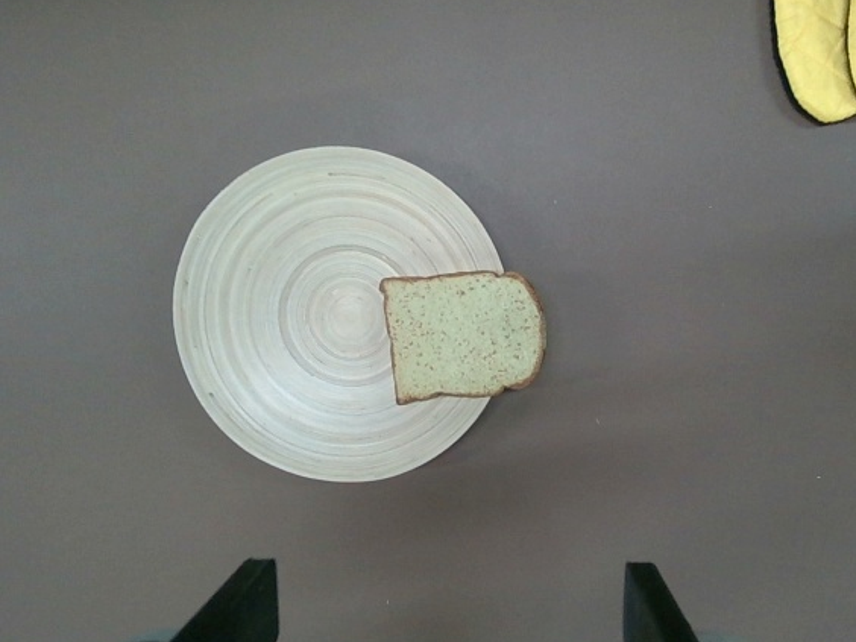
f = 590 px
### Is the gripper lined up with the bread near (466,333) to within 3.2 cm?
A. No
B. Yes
A

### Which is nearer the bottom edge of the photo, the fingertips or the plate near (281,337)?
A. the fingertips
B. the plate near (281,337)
A

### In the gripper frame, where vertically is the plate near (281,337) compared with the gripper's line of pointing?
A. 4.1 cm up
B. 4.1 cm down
A

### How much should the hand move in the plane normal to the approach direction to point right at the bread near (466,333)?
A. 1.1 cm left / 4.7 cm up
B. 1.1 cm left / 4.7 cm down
A

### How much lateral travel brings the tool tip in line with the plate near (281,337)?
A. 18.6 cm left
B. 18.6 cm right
A

